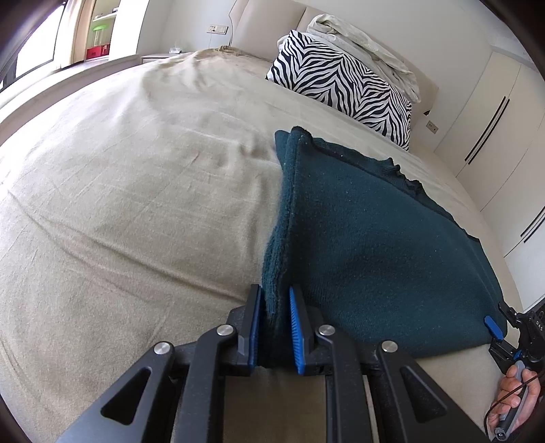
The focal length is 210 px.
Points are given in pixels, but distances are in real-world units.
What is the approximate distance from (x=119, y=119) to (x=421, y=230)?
0.382m

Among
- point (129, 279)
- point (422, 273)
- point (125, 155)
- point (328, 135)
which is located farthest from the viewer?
point (328, 135)

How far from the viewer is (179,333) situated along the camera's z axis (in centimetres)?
8.4

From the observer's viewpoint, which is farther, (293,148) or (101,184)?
(293,148)

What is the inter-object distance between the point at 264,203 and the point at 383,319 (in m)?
0.124

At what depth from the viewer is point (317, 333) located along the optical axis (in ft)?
0.244

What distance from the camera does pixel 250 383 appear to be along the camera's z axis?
82 mm

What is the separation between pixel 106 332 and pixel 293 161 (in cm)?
19.0

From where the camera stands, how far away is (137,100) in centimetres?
20.2

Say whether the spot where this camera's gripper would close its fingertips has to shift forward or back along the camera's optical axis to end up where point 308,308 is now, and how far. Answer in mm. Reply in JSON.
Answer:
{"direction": "back", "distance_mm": 36}

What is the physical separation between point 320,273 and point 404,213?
16.1 centimetres

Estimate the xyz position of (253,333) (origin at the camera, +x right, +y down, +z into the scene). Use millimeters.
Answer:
(-8, 39, 77)

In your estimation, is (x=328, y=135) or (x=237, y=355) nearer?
(x=237, y=355)

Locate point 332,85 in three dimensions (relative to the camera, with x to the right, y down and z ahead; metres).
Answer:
(0.201, -0.509, 0.549)

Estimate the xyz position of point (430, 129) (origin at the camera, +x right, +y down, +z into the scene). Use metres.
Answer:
(1.727, -1.165, 1.563)

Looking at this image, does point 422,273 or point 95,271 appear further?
point 422,273

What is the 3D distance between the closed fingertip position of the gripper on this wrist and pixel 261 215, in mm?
53

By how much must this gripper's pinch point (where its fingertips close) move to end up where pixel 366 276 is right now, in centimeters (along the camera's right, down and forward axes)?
(7.0, -0.4, 1.1)

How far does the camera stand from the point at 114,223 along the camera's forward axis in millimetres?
100

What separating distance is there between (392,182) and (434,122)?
2.293 meters

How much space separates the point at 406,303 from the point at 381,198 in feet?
0.399

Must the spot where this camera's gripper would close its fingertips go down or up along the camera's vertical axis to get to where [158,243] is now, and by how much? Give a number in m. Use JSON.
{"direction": "up", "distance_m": 0.030}

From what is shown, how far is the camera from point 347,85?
0.550 meters

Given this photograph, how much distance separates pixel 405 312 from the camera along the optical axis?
0.135 metres

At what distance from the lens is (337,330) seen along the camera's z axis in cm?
7.5

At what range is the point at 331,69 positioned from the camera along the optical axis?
1.732 feet

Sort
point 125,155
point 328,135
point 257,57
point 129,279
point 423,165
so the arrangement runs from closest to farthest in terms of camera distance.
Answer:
1. point 129,279
2. point 125,155
3. point 328,135
4. point 423,165
5. point 257,57
